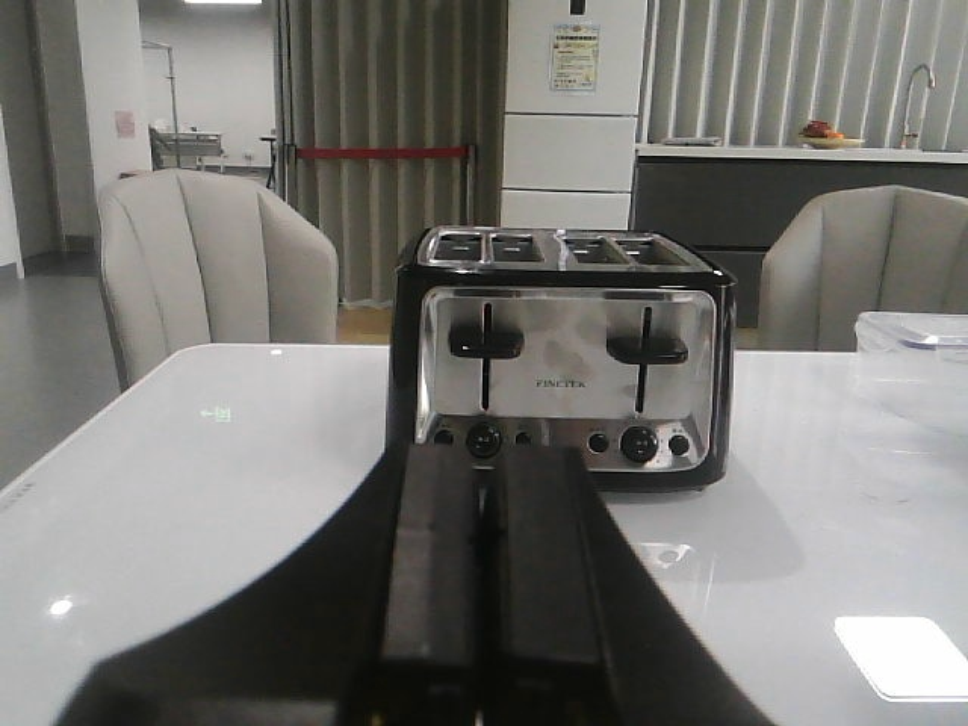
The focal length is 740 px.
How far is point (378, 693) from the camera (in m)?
0.072
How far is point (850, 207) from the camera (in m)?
1.726
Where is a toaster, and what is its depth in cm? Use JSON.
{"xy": [583, 339], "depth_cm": 53.8}
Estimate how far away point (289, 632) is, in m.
0.070
